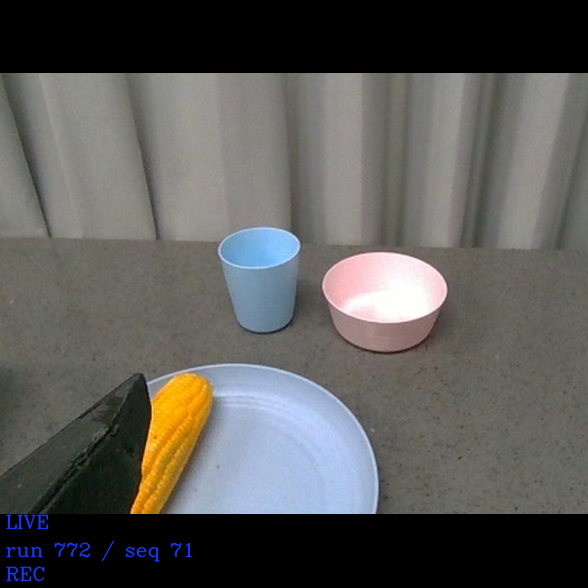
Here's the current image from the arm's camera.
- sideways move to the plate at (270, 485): 4.9 cm to the left
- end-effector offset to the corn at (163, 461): 11.8 cm to the left, 24.0 cm down, 18.9 cm forward
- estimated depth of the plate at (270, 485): 40.9 cm
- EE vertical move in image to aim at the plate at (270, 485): down
